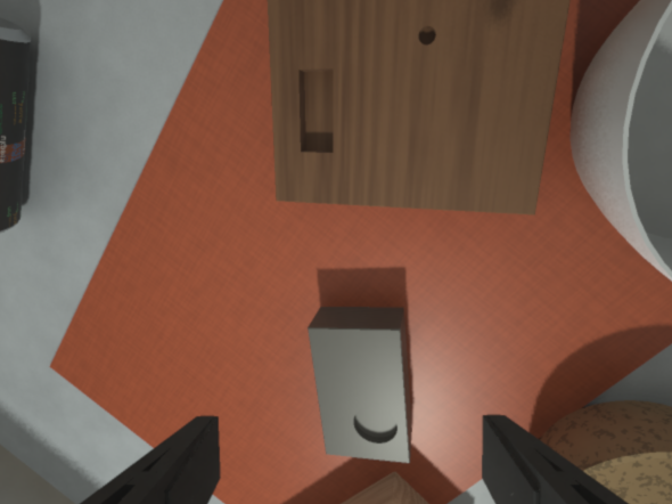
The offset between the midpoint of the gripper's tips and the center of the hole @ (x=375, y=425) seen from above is 9.2 cm.
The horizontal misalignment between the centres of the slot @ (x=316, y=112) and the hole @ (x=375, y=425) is 17.1 cm.
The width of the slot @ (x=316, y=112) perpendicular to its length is 1.6 cm.
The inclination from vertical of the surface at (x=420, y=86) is 90 deg.
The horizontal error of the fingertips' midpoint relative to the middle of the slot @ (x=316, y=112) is 8.6 cm.
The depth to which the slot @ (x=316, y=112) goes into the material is 0.8 cm.
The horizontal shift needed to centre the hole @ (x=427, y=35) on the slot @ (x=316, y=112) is 5.6 cm.
